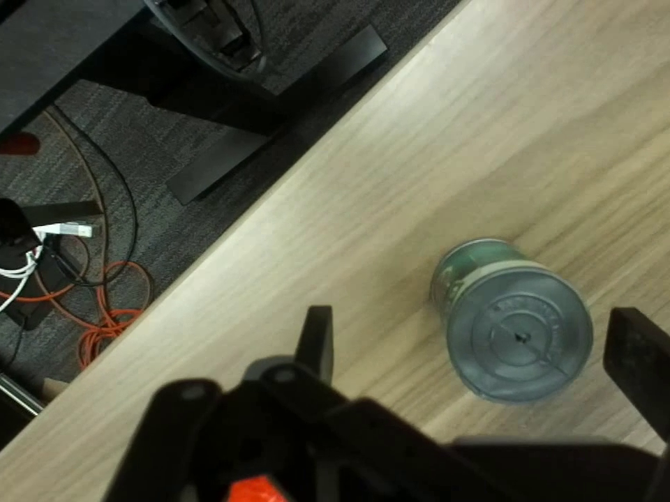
Find the green-labelled can and give the pixel.
Answer:
x=519, y=335
Point to a wooden table, then give the depth in m.
Answer:
x=624, y=139, 0.20 m
Say the depth of the spot at x=654, y=450. No need to be exact.
Answer:
Depth: 0.22 m.
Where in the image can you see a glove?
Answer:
I'd need a view that shows the glove, and this one doesn't.
